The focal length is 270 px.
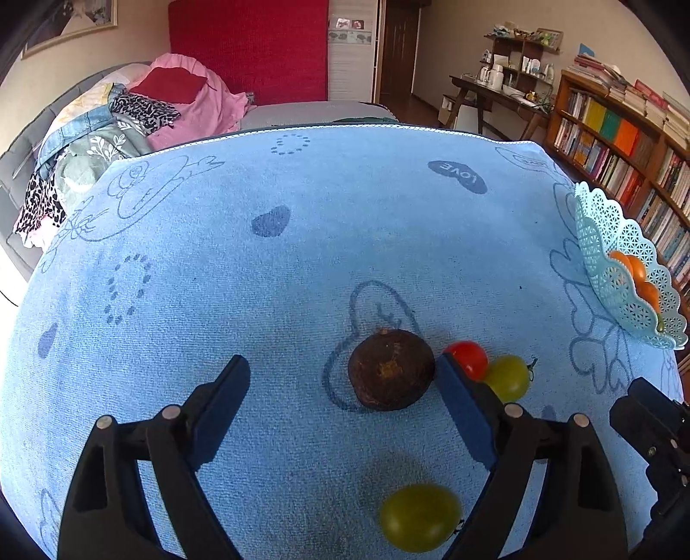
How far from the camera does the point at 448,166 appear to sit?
27.7cm

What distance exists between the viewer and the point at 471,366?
0.386ft

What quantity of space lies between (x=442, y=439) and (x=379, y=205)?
18.3 cm

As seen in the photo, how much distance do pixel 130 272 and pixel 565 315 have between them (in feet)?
1.149

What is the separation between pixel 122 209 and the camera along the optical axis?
20.9cm

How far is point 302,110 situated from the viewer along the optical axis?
5.068 feet

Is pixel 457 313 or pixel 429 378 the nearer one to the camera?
pixel 429 378

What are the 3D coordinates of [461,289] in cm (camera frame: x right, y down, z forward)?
(8.2, 0.3, 17.0)

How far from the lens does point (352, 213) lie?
0.689 feet

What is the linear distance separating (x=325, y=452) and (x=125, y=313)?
160mm

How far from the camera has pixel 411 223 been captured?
0.679 feet

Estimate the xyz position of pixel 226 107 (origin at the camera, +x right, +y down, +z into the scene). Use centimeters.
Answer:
(-76.7, -117.9, 134.2)

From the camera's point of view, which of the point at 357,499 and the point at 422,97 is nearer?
the point at 357,499

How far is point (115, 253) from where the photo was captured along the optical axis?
172 mm

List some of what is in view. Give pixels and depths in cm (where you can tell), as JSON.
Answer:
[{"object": "basket", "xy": [604, 233]}, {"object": "red tomato", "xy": [468, 358], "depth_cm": 11.9}, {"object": "blue towel", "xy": [302, 216], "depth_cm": 20.5}, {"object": "dark brown round fruit", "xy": [390, 368], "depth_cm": 11.3}, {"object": "green tomato", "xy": [509, 376], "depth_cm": 11.1}]

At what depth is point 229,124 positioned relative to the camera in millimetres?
1329

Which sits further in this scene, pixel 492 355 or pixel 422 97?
pixel 422 97

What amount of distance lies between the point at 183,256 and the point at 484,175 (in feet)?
1.076
